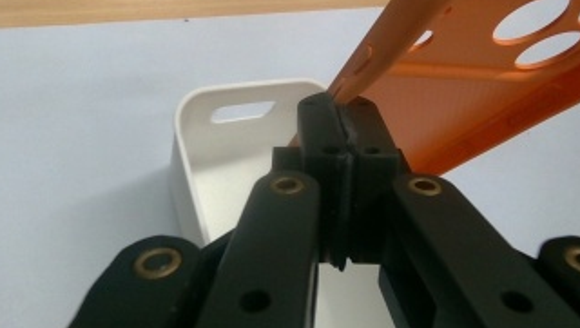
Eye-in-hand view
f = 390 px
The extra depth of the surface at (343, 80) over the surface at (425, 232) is 5.0 cm.
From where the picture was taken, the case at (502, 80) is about 14.1 cm away.
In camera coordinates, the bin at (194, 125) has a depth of 23.6 cm.
